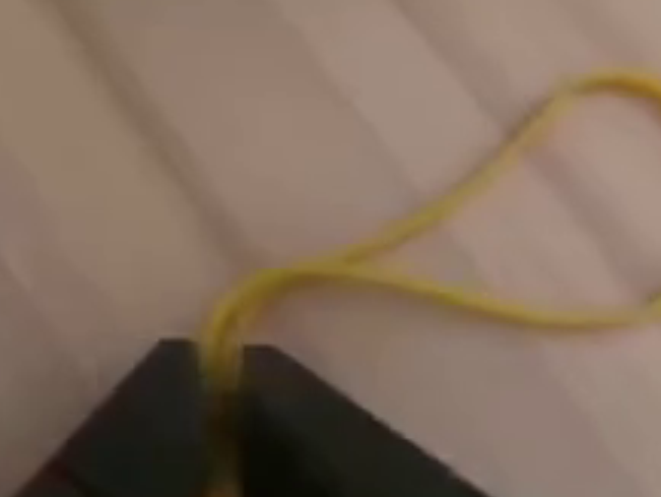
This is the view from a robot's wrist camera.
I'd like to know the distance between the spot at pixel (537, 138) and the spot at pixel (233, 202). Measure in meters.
0.036
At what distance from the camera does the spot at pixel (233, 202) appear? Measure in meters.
0.108
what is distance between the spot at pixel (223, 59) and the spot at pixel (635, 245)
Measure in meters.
0.051
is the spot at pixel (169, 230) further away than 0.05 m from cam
yes
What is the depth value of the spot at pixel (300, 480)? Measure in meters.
0.082
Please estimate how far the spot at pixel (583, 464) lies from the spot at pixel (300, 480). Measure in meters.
0.042
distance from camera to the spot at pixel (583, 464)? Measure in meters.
0.113
